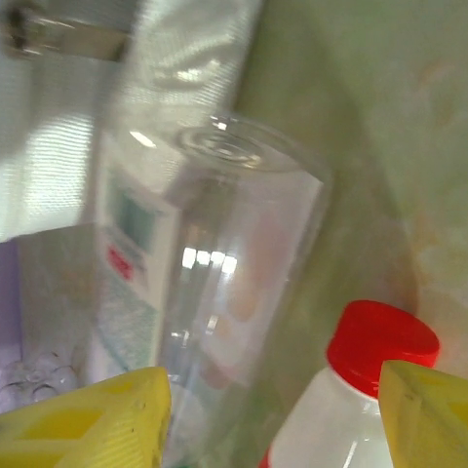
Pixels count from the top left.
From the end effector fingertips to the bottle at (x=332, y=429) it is 0.03 metres.
